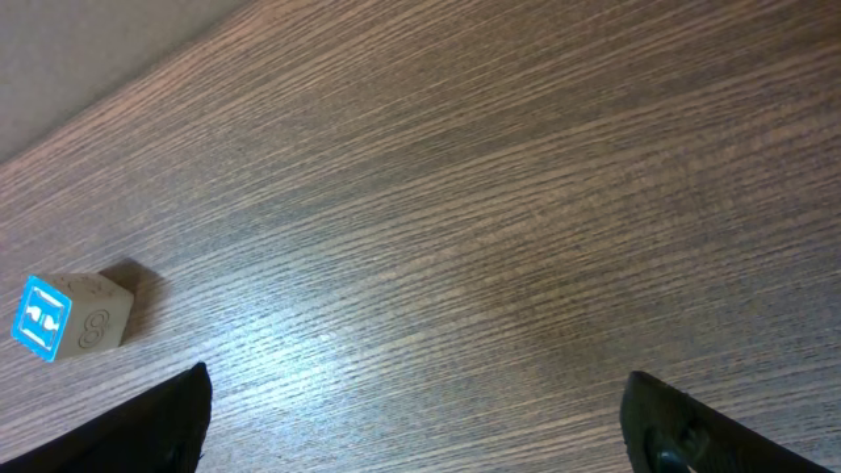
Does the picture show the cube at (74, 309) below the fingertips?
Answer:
No.
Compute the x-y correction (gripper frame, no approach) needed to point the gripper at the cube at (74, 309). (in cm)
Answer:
To line the gripper up with the cube at (74, 309) in its own frame, it should move 14.4 centimetres to the left and 3.1 centimetres down.
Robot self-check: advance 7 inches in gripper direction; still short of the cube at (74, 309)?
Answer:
No.
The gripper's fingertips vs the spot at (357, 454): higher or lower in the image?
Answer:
The gripper's fingertips are higher in the image.
